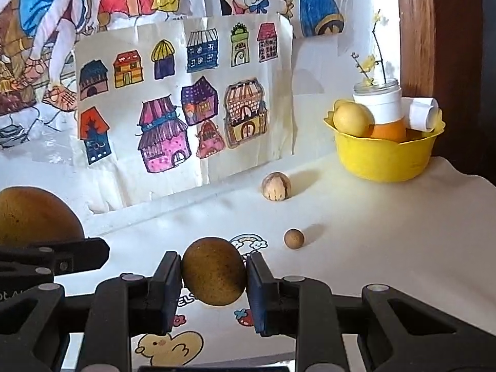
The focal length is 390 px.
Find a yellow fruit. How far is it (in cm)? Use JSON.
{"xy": [353, 119], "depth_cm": 56.0}
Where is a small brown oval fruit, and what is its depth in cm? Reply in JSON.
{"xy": [213, 267], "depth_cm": 12.9}
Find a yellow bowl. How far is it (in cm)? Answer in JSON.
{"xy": [381, 161], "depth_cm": 56.3}
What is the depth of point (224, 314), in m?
0.415
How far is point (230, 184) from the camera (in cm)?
65.2
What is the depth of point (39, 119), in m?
0.484
